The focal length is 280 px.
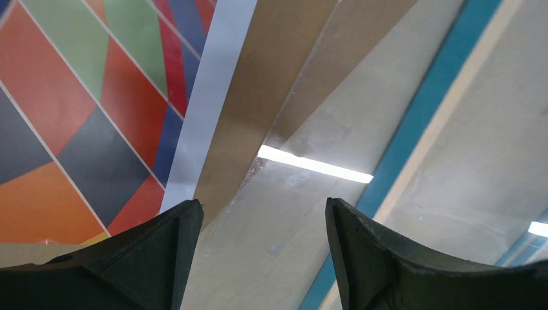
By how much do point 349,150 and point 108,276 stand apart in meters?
0.158

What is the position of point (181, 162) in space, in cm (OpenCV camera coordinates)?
(-5.3, 0.3, 15.3)

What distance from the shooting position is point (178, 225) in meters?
0.113

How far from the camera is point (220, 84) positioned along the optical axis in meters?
0.137

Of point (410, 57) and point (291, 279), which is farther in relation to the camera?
point (291, 279)

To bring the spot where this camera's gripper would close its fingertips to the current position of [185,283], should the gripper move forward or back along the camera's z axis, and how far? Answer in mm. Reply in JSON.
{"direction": "back", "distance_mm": 23}

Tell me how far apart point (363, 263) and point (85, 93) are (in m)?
0.133

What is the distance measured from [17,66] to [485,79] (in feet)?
0.885

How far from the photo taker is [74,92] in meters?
0.118

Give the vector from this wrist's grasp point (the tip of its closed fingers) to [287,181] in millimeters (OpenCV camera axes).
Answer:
(14, -9, 38)

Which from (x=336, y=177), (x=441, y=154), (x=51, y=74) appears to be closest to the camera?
(x=51, y=74)

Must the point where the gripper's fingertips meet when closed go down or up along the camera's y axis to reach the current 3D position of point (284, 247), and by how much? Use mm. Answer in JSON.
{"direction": "down", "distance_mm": 48}

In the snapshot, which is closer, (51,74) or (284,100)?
(51,74)

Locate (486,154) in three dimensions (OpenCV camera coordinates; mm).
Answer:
(190, -3, 250)

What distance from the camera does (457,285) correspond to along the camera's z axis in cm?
4.6

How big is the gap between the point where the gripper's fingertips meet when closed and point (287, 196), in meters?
0.049

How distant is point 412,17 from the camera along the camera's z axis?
0.152 meters

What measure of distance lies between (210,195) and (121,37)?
0.096 metres

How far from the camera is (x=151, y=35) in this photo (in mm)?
117

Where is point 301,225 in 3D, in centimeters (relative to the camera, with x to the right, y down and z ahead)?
(1.8, 5.3, 21.8)

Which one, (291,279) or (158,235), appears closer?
(158,235)

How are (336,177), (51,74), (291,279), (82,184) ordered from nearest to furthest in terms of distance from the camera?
(51,74)
(82,184)
(336,177)
(291,279)

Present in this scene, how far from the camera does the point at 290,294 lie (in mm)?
268

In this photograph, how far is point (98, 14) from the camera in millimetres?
107

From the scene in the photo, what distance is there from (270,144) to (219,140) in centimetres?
3.1

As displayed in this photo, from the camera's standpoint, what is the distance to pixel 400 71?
0.557 ft

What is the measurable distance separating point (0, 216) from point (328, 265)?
234 mm
